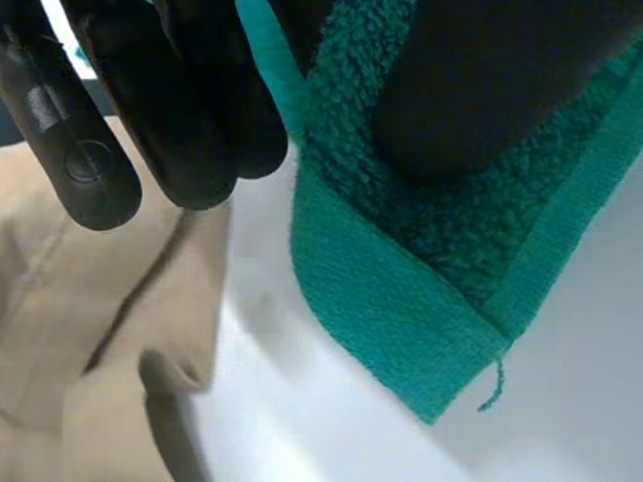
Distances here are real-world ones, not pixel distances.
Query: dist point (639,320) to point (288,307)?
Result: Around 3.6 inches.
Query: Report the depth value at point (26,335).
Result: Around 7.4 inches.
Query: camera to point (567,410) longer than camera to point (10,176)?
Result: No.
Query: Does point (288,307) or point (639,320) sit farther from the camera?
Result: Point (288,307).
Query: Estimate how far from the lens point (631,417) is.
Result: Around 6.0 inches.
